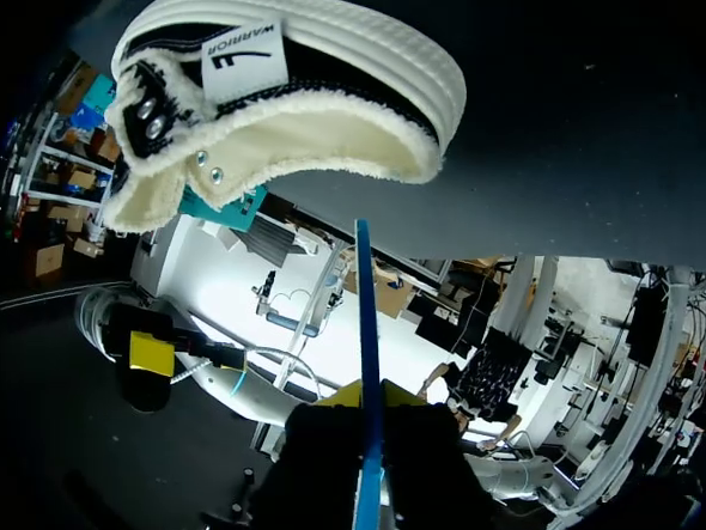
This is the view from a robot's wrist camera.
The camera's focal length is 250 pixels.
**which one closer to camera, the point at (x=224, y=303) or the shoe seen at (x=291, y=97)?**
shoe seen at (x=291, y=97)

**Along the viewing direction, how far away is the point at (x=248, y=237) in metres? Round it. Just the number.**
3.0

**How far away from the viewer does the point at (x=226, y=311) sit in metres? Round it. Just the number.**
3.1

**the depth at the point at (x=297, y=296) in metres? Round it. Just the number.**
3.1

